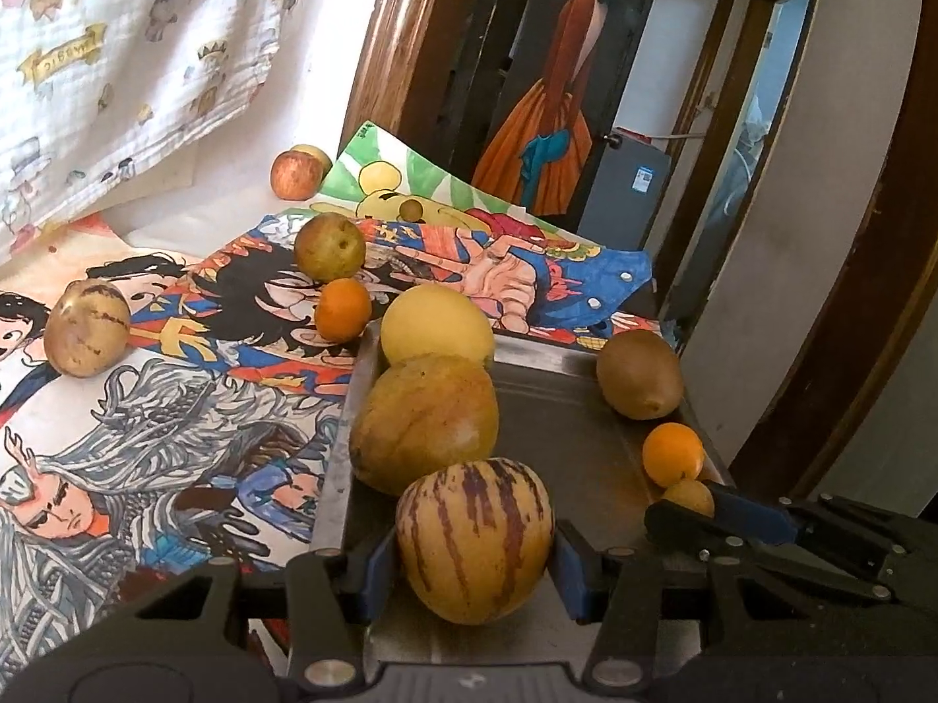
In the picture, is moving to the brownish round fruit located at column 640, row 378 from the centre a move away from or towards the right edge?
towards
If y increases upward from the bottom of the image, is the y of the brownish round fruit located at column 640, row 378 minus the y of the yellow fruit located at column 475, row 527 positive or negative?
positive
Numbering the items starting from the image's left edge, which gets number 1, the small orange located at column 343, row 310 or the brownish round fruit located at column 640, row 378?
the small orange
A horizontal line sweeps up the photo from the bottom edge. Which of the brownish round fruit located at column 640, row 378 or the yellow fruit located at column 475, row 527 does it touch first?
the yellow fruit
